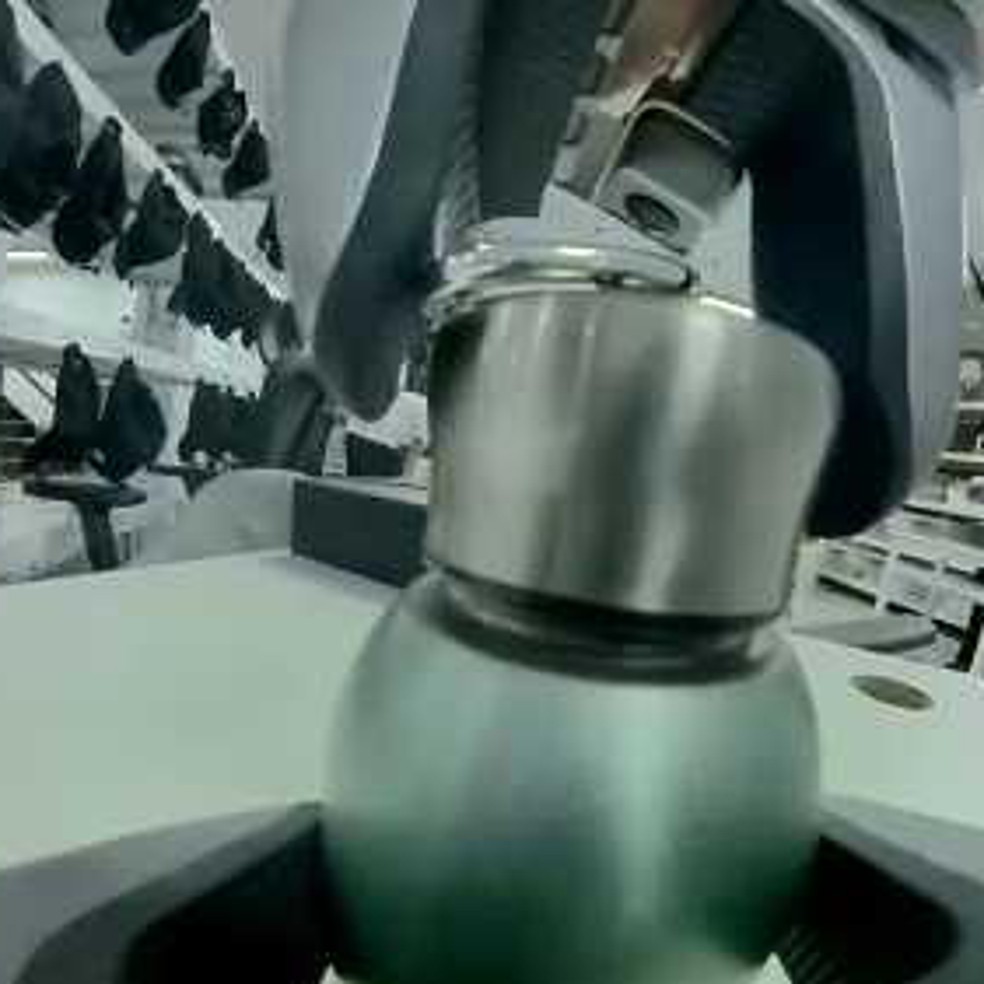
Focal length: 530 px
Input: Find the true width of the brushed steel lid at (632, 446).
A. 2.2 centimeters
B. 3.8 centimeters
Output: B. 3.8 centimeters
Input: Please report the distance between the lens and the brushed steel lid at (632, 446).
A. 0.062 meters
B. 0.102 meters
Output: A. 0.062 meters
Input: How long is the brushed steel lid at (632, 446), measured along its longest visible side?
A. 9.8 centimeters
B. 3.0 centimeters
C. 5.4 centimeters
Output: C. 5.4 centimeters
